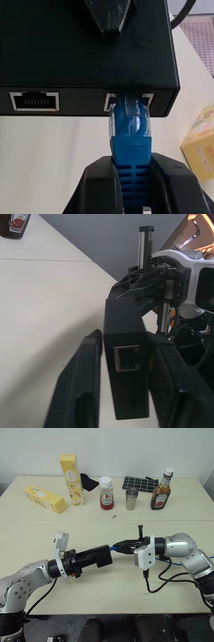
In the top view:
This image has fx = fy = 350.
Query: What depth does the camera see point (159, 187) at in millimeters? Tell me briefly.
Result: The camera is separated from point (159, 187) by 79 millimeters.
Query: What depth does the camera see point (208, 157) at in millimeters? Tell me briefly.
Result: The camera is separated from point (208, 157) by 466 millimeters.
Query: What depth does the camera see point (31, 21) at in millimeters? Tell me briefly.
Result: The camera is separated from point (31, 21) by 112 millimeters.
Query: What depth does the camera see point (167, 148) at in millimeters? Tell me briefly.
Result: The camera is separated from point (167, 148) by 469 millimeters.
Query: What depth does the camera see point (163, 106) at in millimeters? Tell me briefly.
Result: The camera is separated from point (163, 106) by 116 millimeters.
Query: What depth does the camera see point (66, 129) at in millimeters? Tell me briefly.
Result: The camera is separated from point (66, 129) by 295 millimeters.
